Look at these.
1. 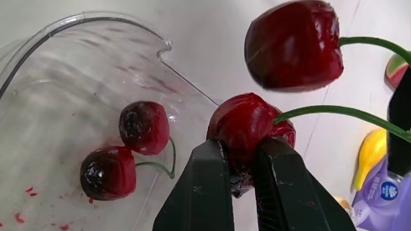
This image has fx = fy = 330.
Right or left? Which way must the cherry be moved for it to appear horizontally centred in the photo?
right

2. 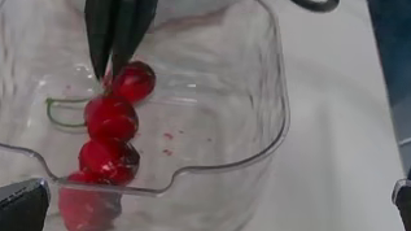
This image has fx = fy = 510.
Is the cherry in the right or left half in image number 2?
left

